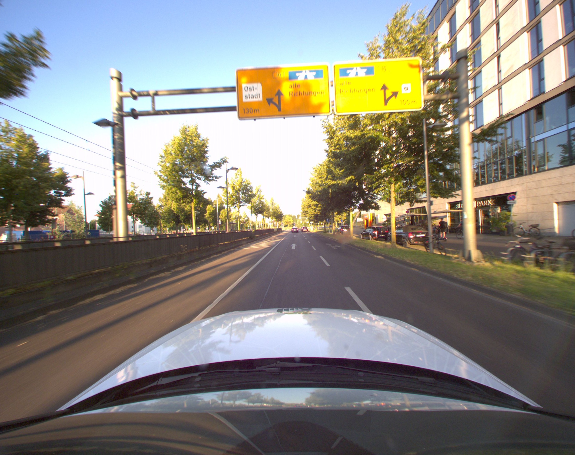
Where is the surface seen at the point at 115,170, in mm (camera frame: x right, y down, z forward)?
(-5585, -1748, 6807)

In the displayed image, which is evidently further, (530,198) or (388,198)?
(530,198)

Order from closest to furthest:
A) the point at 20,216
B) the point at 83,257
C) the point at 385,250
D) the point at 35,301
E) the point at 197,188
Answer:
the point at 35,301 → the point at 83,257 → the point at 385,250 → the point at 197,188 → the point at 20,216

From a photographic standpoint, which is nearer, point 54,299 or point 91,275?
point 54,299

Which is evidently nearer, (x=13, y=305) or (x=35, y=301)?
(x=13, y=305)

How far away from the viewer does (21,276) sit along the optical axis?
14.1 feet

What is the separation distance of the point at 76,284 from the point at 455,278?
9714 millimetres

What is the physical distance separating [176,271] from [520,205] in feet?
84.1

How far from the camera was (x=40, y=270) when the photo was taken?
466 centimetres

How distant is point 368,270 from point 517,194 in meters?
19.7

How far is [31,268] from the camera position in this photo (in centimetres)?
446

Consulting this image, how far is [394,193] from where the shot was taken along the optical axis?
42.2 ft

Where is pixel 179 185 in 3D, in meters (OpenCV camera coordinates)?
(-5.76, -2.08, 11.07)

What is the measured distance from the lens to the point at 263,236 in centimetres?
3457

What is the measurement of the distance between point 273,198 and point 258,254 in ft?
133

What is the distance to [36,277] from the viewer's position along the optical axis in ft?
14.9

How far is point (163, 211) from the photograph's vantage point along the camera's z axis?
50682 millimetres

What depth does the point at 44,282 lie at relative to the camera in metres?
4.65

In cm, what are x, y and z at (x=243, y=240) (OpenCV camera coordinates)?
(-487, 141, 2192)

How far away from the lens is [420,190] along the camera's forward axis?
463 inches

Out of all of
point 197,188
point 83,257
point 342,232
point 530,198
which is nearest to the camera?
point 83,257

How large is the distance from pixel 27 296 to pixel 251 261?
21.9 ft

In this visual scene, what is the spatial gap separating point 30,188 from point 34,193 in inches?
91.3
